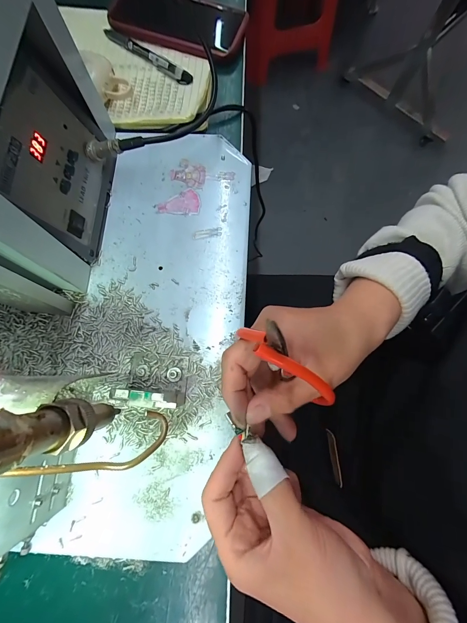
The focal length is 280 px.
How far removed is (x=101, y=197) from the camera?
27.8 cm

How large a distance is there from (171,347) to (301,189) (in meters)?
1.25

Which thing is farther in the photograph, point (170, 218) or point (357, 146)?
point (357, 146)

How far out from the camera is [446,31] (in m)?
0.92

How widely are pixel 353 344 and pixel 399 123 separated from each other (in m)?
1.37

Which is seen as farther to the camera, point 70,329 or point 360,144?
point 360,144

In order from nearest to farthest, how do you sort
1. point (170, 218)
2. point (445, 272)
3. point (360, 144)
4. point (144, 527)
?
1. point (144, 527)
2. point (445, 272)
3. point (170, 218)
4. point (360, 144)

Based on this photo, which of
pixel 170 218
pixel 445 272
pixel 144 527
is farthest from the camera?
pixel 170 218

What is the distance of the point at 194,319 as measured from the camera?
25.8 centimetres

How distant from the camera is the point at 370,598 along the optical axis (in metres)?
0.14

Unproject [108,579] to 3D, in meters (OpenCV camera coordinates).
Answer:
(-0.099, 0.211, 0.223)

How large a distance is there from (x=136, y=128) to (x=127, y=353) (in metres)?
0.26

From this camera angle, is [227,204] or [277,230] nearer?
[227,204]

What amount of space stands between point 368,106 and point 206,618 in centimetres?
160.6

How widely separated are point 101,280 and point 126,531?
21.0 centimetres

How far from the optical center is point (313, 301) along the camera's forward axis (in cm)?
49.9

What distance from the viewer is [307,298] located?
19.75 inches

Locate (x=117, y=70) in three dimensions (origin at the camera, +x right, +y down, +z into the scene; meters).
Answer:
(-0.144, -0.299, 0.350)

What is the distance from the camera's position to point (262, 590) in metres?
0.15

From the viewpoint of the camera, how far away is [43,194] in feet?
0.73

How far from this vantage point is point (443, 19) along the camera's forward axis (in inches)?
33.86

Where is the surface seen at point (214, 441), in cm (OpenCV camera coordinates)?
(-1.6, 10.7, 23.3)

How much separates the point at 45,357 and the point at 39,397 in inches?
5.64
